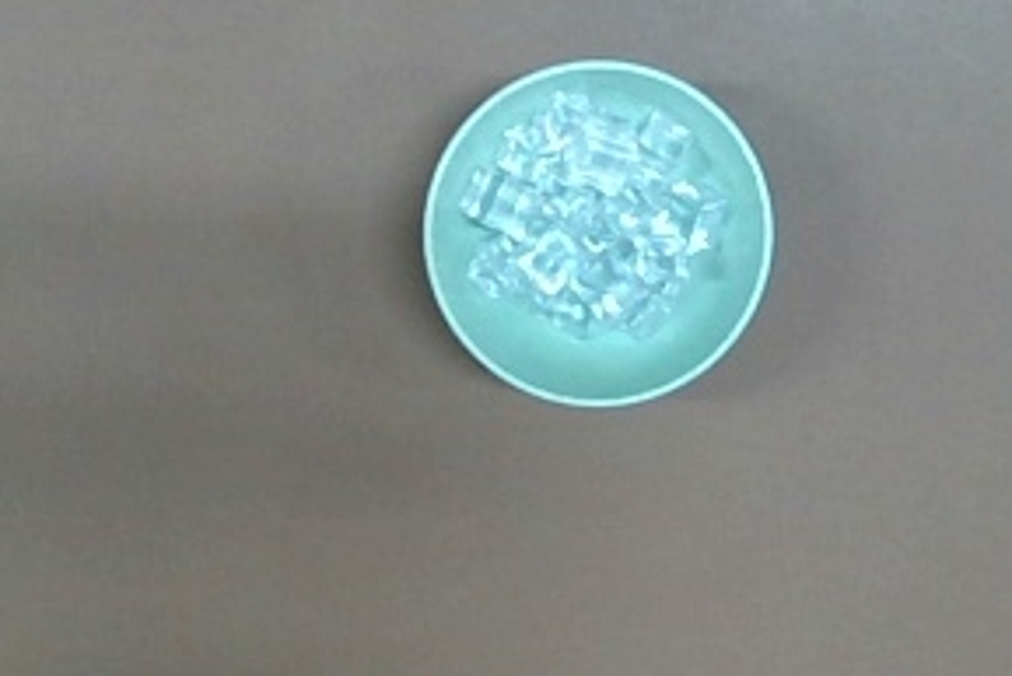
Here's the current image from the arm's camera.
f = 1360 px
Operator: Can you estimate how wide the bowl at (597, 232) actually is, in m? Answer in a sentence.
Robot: Side to side, the width of the bowl at (597, 232) is about 0.137 m.
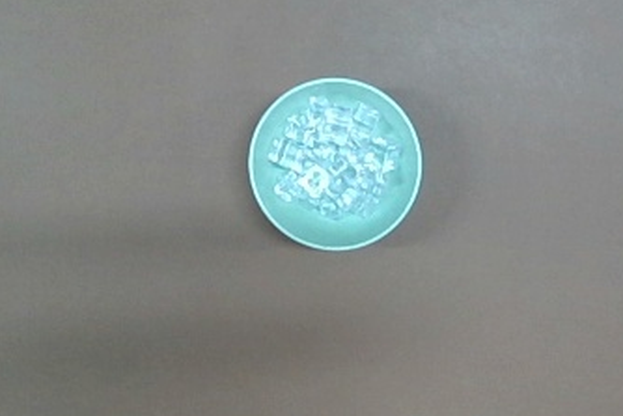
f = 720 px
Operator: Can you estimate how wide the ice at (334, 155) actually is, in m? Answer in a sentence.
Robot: Side to side, the width of the ice at (334, 155) is about 0.096 m.
